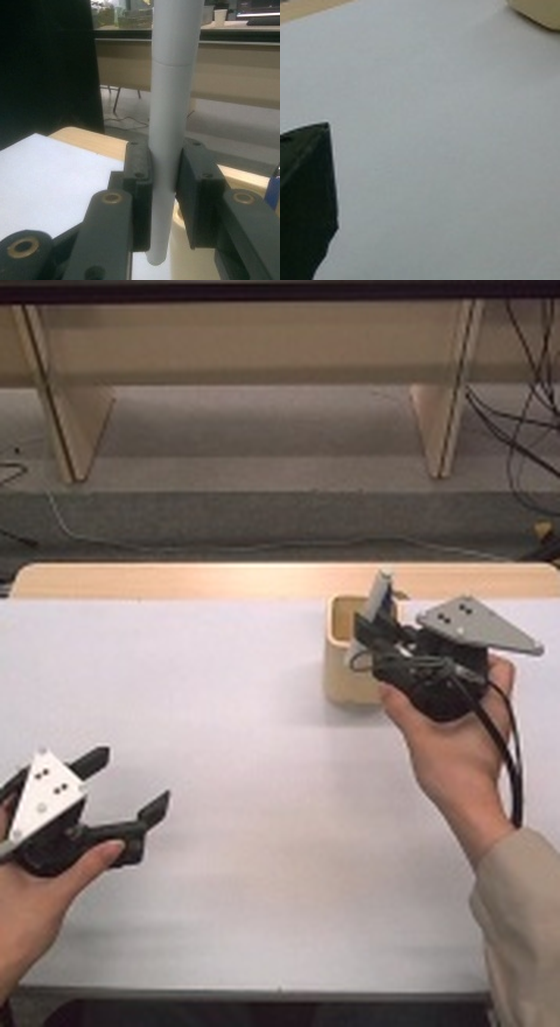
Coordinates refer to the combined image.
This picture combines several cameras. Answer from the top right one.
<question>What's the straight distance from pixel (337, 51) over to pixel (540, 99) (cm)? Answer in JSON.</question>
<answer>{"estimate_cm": 16.5}</answer>
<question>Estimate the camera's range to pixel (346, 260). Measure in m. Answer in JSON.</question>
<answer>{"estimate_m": 0.214}</answer>
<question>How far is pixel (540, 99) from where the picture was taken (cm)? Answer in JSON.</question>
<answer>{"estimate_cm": 28.6}</answer>
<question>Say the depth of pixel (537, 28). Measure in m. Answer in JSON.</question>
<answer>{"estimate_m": 0.355}</answer>
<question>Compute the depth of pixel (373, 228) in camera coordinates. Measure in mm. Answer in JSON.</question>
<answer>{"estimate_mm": 225}</answer>
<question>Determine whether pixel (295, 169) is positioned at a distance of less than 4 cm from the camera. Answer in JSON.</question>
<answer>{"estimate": false}</answer>
